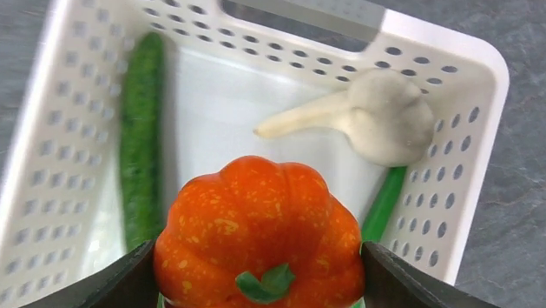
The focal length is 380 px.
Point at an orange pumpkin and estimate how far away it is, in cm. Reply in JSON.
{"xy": [256, 214], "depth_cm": 11.8}
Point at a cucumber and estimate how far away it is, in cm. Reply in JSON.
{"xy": [138, 125], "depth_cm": 22.2}
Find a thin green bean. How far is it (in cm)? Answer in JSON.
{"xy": [374, 227], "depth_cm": 24.1}
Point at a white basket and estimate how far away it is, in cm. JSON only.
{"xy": [456, 170], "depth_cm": 18.9}
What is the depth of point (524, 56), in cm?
25.7
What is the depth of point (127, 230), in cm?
22.3
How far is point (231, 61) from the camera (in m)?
0.25
